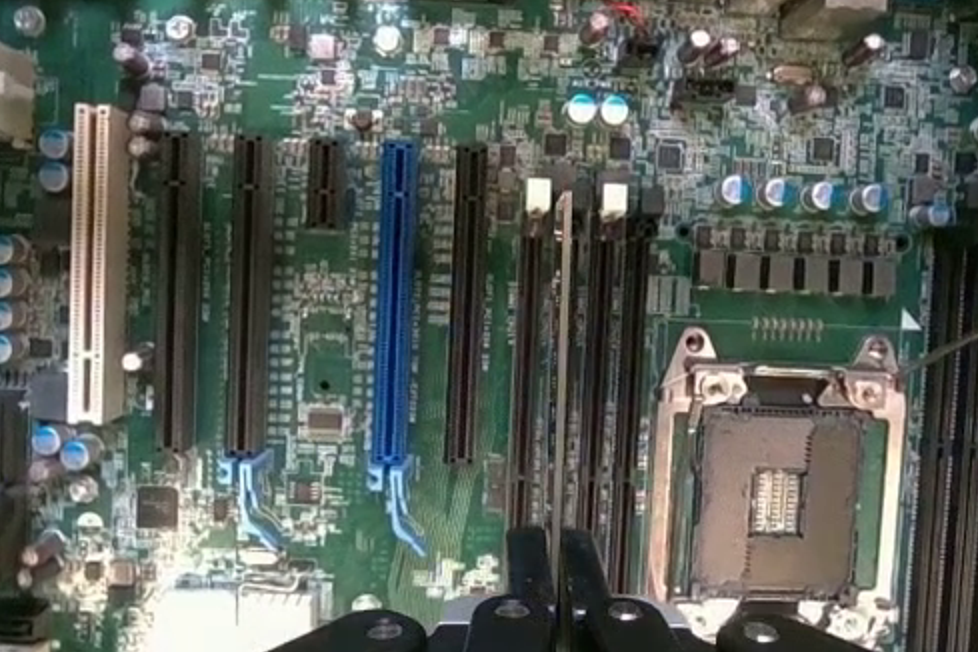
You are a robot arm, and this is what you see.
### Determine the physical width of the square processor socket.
1.9 in

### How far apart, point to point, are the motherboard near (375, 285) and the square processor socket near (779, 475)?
5.2 in

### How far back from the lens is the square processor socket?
9.2 in

